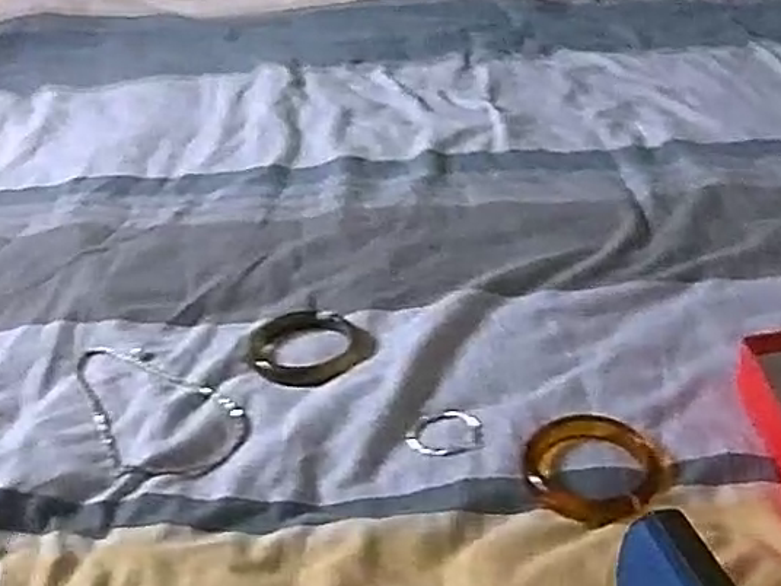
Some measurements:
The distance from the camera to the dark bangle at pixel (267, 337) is 61.1 centimetres.
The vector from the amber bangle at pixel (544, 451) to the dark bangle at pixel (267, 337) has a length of 21.2 centimetres.
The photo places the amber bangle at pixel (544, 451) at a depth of 48.1 centimetres.
